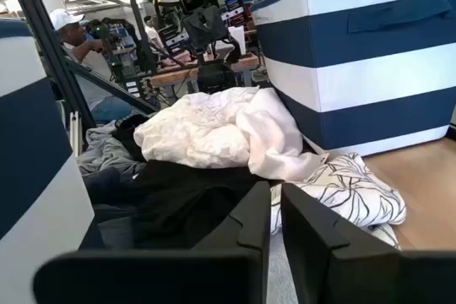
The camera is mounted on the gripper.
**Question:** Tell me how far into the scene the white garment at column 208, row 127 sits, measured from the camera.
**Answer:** 0.531 m

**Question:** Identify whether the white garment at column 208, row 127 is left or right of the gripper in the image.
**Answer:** left

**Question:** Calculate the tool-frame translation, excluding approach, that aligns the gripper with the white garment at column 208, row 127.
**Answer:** left 0.092 m, down 0.086 m

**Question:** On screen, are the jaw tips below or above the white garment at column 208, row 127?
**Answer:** below

